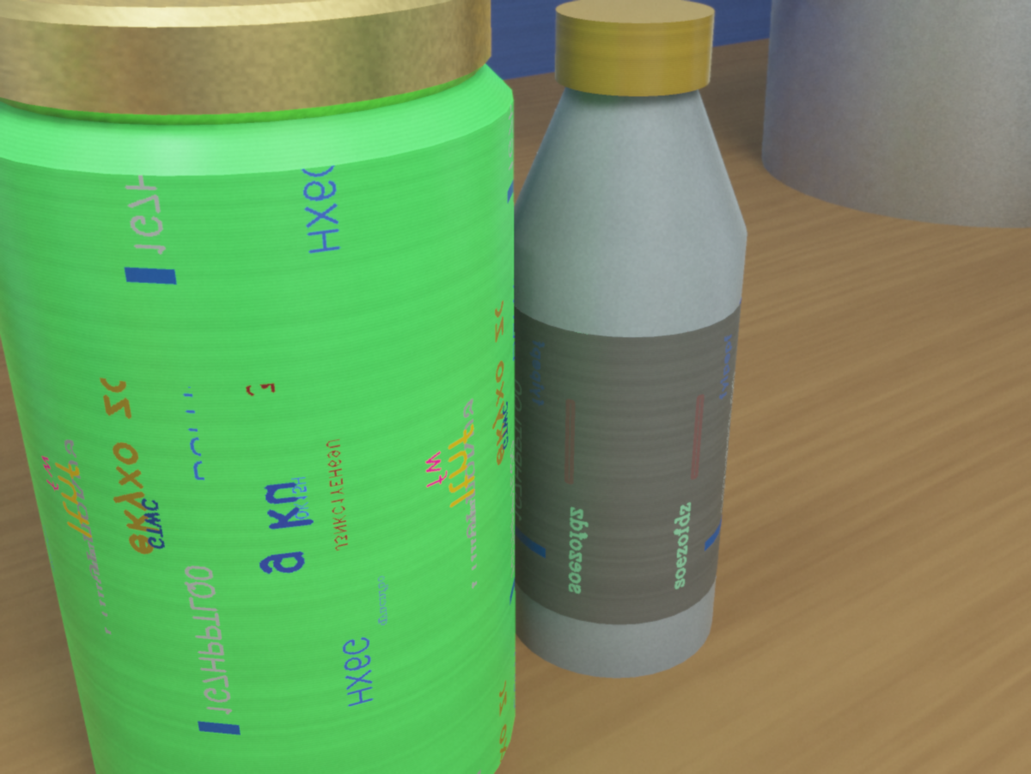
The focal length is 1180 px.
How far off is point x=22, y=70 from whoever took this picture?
That's 155 millimetres.
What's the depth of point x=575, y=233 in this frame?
Around 223 millimetres.
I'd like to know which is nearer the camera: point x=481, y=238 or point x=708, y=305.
Point x=481, y=238 is closer to the camera.
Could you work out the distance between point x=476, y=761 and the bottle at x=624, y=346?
roughly 84 millimetres
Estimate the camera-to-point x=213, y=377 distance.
Looks like 165 millimetres.
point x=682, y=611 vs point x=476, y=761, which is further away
Point x=682, y=611, I'd say.
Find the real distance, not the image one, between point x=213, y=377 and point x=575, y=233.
Approximately 84 millimetres.
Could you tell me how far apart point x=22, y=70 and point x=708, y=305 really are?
Around 129 millimetres, point to point.
